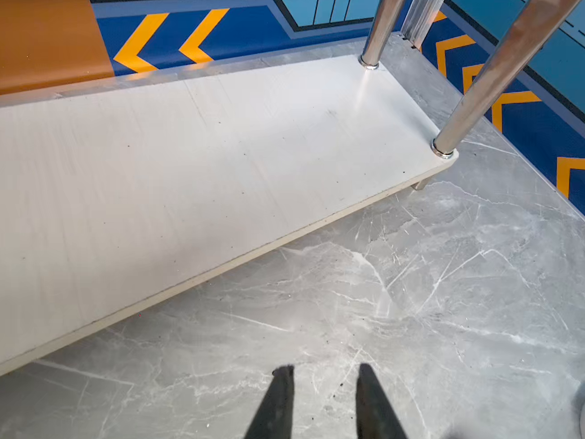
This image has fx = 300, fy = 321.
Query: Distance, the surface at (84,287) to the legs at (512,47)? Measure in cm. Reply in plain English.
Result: Taking depth into account, the surface at (84,287) and the legs at (512,47) are 38.1 centimeters apart.
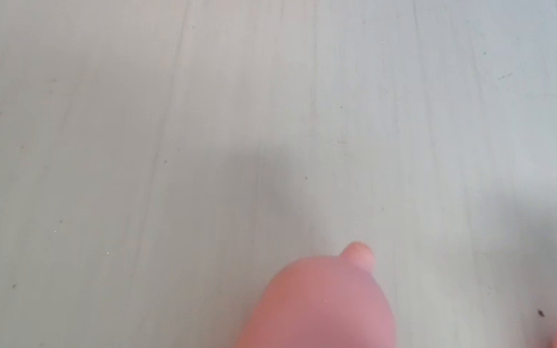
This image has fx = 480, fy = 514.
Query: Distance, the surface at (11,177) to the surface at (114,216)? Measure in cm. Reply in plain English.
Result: Taking depth into account, the surface at (11,177) and the surface at (114,216) are 2.6 centimeters apart.
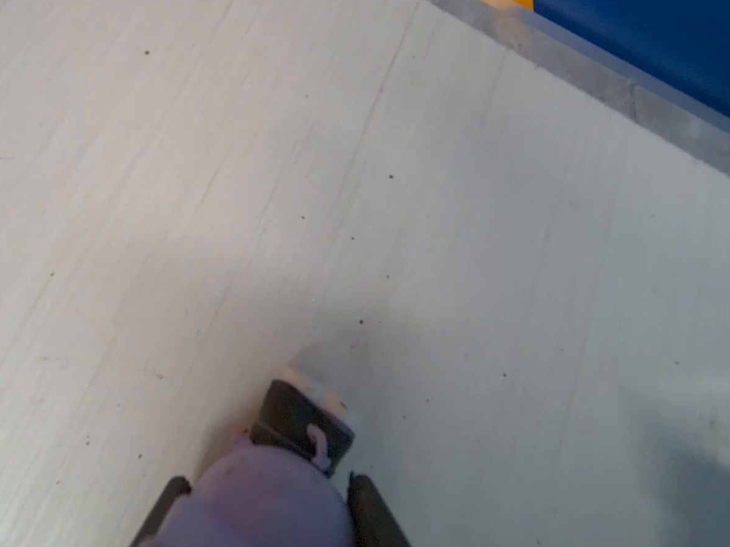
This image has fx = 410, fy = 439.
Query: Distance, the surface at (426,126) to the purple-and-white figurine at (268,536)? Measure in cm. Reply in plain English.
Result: Taking depth into account, the surface at (426,126) and the purple-and-white figurine at (268,536) are 11.8 centimeters apart.
